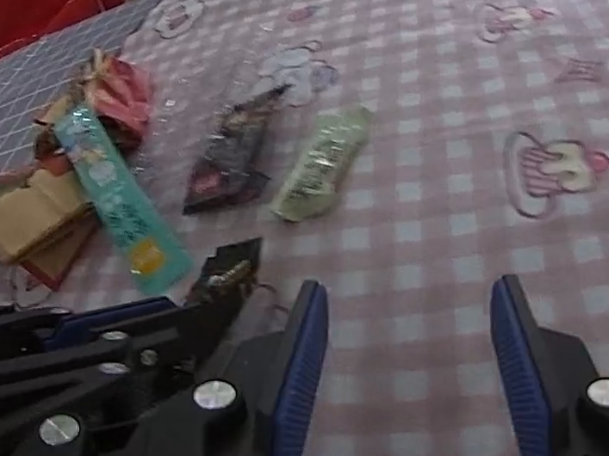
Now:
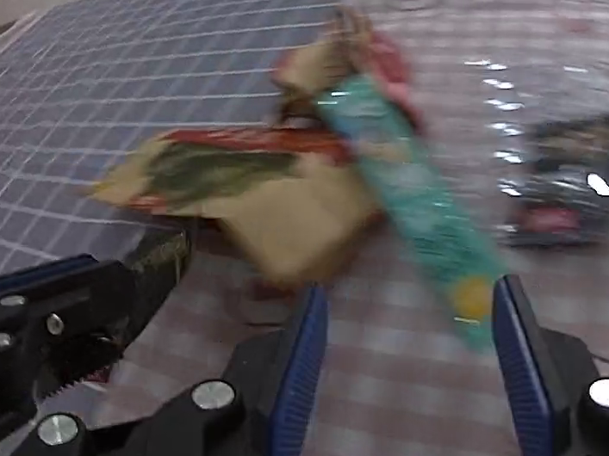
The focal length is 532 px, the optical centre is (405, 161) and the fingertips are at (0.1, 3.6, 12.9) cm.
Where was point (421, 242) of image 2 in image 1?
[111, 219]
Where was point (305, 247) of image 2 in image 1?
[28, 236]
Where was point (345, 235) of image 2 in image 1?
[61, 224]
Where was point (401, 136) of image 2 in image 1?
[100, 141]
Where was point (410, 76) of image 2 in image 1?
[152, 94]
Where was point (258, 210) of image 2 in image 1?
out of view
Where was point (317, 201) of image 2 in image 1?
[42, 202]
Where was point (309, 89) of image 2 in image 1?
[54, 120]
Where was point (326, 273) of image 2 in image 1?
[59, 257]
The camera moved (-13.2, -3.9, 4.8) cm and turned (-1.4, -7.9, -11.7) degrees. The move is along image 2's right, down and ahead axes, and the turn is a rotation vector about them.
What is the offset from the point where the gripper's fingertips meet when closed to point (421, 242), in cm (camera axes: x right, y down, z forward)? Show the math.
In image 1: (111, 219)
Lens distortion: too large to triangulate
Depth ≈ 22.7 cm
Right of the camera = (x − centre x) × depth / focal length = (421 − 405) × 22.7 / 532 = 0.7 cm
Down from the camera = (y − centre y) × depth / focal length = (242 − 161) × 22.7 / 532 = 3.5 cm
Offset = (right, down, depth) − fingertips = (0.7, 3.5, 22.7) − (0.1, 3.6, 12.9) = (0.6, -0.1, 9.8) cm
Would the fingertips close on that exact spot? no
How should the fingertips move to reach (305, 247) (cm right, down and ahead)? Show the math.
In image 1: (28, 236)
Lens distortion: too large to triangulate
Depth ≈ 20.4 cm
Right of the camera = (x − centre x) × depth / focal length = (305 − 405) × 20.4 / 532 = -3.8 cm
Down from the camera = (y − centre y) × depth / focal length = (247 − 161) × 20.4 / 532 = 3.3 cm
Offset = (right, down, depth) − fingertips = (-3.8, 3.3, 20.4) − (0.1, 3.6, 12.9) = (-3.9, -0.3, 7.5) cm
Would the fingertips close on that exact spot? no
